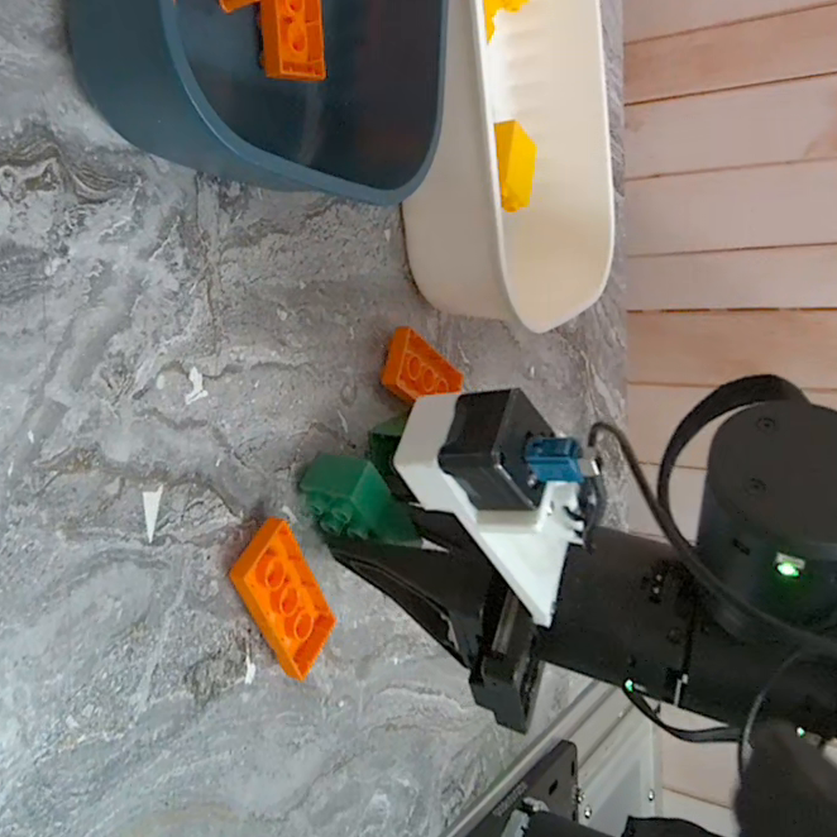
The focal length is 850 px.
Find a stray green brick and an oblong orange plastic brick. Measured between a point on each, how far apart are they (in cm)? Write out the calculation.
Stray green brick: at (349, 502), depth: about 38.3 cm
Oblong orange plastic brick: at (273, 580), depth: about 37.2 cm
Offset across the image: about 4.5 cm
Depth offset = 38.3 - 37.2 = 1.1 cm
Total distance = sqrt(offset across the image^2 + depth offset^2) = sqrt(4.5^2 + 1.1^2) = 4.6 cm
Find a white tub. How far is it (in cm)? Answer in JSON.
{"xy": [501, 264], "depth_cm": 42.4}
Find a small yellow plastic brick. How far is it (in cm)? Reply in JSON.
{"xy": [526, 164], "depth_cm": 51.3}
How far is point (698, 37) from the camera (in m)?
0.788
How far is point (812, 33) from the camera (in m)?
0.730
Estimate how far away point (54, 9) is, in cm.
29.9
